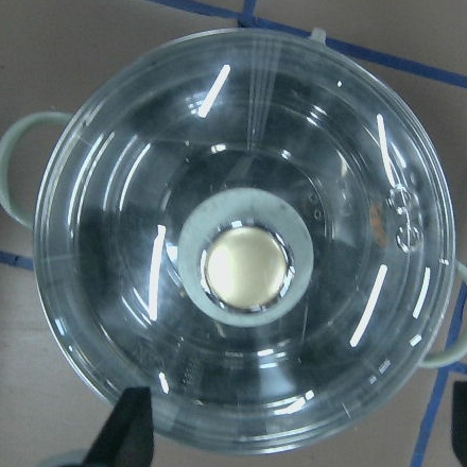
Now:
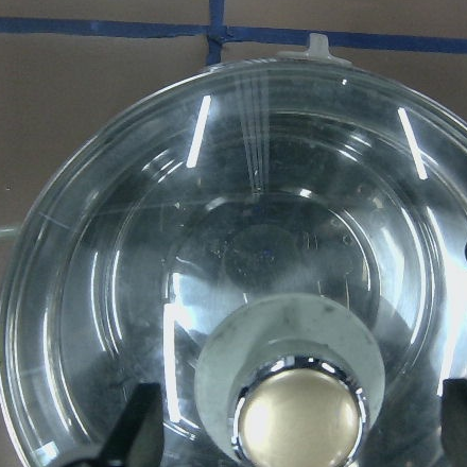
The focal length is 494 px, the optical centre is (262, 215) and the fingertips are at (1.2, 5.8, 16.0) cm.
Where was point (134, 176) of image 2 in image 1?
[161, 104]
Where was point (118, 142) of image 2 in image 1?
[158, 67]
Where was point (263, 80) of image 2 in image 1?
[276, 46]
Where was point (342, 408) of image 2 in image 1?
[277, 262]
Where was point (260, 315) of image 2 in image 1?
[235, 200]
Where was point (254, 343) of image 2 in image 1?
[227, 218]
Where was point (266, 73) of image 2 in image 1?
[280, 42]
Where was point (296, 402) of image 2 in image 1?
[247, 249]
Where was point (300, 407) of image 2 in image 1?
[249, 253]
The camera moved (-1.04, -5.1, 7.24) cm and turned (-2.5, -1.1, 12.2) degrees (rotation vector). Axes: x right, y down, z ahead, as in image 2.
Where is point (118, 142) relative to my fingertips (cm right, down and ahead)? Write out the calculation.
In image 1: (158, 67)
Lens distortion: small
With the camera's turn undone = (158, 67) rotated by (2.5, 1.1, -12.2) degrees = (135, 69)
Disparity in y = 69 - 142 = -73 px
Pixels from centre = 69 - 215 = -146 px
Depth = (focal length * move down - pixels from centre * move ahead) / disparity = (494 * (-5.1) - (-146) * 7.24) / (-73) = (-2519.4 - (-1057.04)) / (-73) = -1462.36 / (-73) = 20.0 cm
Right of the camera = (x - centre x) * depth / focal length = (118 - 262) * 20.0 / 494 = -5.8 cm
Down from the camera = (y - centre y) * depth / focal length = (142 - 215) * 20.0 / 494 = -3.0 cm
Offset = (right, down, depth) - fingertips = (-5.8, -3.0, 20.0) - (1.2, 5.8, 16.0) = (-7.0, -8.8, 4.0) cm
Between the fingers? no
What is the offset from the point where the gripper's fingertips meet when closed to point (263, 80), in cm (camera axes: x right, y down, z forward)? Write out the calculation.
In image 1: (276, 46)
Lens distortion: small
With the camera's turn undone = (276, 46) rotated by (2.5, 1.1, -12.2) degrees = (247, 22)
Disparity in y = 22 - 80 = -58 px
Pixels from centre = 22 - 215 = -193 px
Depth = (focal length * move down - pixels from centre * move ahead) / disparity = (494 * (-5.1) - (-193) * 7.24) / (-58) = (-2519.4 - (-1397.32)) / (-58) = -1122.08 / (-58) = 19.3 cm
Right of the camera = (x - centre x) * depth / focal length = (263 - 262) * 19.3 / 494 = 0.0 cm
Down from the camera = (y - centre y) * depth / focal length = (80 - 215) * 19.3 / 494 = -5.3 cm
Offset = (right, down, depth) - fingertips = (0.0, -5.3, 19.3) - (1.2, 5.8, 16.0) = (-1.2, -11.1, 3.3) cm
Between the fingers? no
